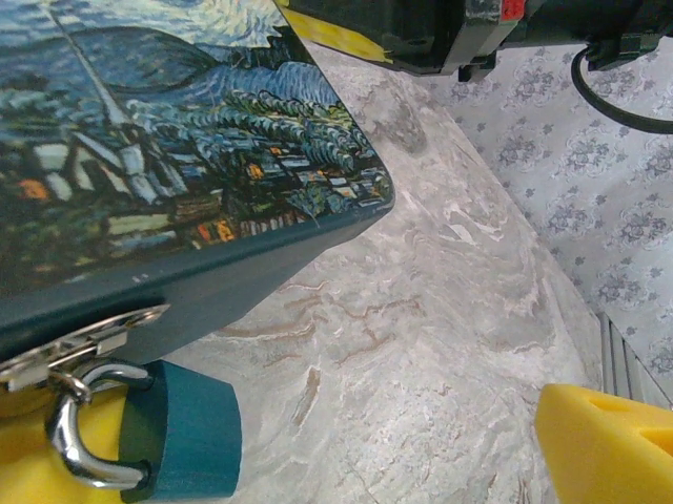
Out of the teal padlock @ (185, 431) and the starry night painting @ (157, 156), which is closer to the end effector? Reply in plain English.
Checking the teal padlock @ (185, 431) against the starry night painting @ (157, 156), the one nearer my gripper is the teal padlock.
